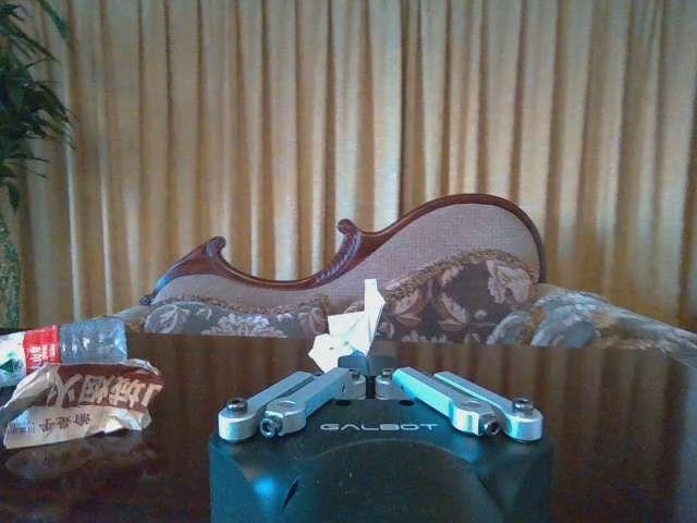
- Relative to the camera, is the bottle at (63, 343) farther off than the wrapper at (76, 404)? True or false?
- True
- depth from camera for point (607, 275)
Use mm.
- 2222 millimetres
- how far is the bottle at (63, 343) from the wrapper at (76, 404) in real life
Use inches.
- 5.4 inches
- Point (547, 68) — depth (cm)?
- 217.4 centimetres
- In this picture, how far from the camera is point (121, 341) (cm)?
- 47.9 centimetres
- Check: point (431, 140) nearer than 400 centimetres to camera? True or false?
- True
